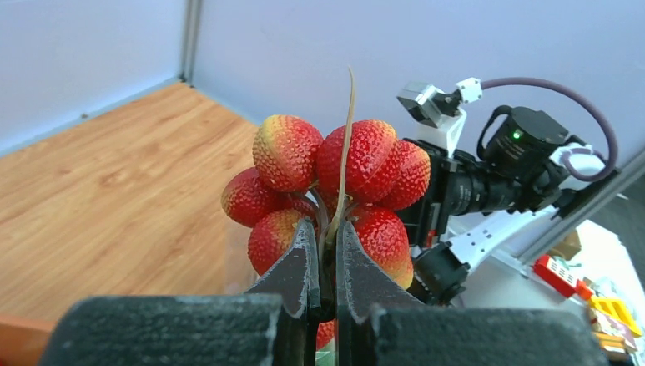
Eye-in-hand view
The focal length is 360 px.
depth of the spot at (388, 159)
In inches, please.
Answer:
I'd estimate 5.9 in.
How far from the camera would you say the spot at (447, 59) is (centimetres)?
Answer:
Its depth is about 73.7 cm.
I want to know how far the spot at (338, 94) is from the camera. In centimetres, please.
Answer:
Looks like 87.3 cm.
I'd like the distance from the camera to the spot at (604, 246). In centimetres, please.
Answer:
Somewhere near 269.2 cm.
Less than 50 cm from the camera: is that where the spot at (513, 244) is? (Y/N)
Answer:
N
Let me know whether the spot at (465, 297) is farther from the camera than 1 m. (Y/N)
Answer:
N
